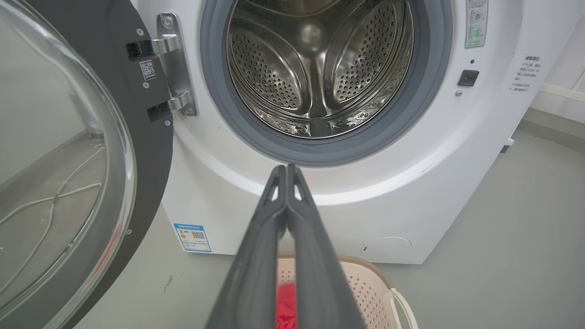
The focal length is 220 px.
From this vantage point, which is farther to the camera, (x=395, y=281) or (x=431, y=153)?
(x=395, y=281)

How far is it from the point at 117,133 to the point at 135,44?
0.128 m

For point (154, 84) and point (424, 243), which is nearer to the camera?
point (154, 84)

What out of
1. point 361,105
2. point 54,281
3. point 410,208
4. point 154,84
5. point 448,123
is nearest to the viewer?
point 54,281

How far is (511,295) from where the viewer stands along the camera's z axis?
51.5cm

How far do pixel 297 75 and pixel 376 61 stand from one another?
0.785 feet

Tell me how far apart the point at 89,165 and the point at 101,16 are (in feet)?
0.486

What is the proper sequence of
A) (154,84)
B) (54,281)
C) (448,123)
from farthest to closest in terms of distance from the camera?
1. (448,123)
2. (154,84)
3. (54,281)

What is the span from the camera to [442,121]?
34.7 cm

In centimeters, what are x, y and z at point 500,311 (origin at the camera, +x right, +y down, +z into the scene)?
(48.6, 35.2, 48.5)

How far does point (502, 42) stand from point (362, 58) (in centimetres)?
42.0

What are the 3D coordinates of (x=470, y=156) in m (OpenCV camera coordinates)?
(0.295, -0.005, 0.359)

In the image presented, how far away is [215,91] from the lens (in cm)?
33.9

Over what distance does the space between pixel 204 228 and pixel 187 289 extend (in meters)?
0.164

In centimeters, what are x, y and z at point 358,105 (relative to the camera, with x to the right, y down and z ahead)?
(21.8, -17.5, 72.3)

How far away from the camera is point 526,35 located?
0.834ft

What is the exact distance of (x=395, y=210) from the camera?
440 millimetres

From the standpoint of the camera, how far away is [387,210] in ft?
1.452

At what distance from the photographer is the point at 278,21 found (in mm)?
604

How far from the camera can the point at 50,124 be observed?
18.7 cm

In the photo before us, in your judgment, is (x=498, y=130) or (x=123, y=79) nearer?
(x=123, y=79)

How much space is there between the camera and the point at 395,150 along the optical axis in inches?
15.12

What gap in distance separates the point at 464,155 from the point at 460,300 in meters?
0.392
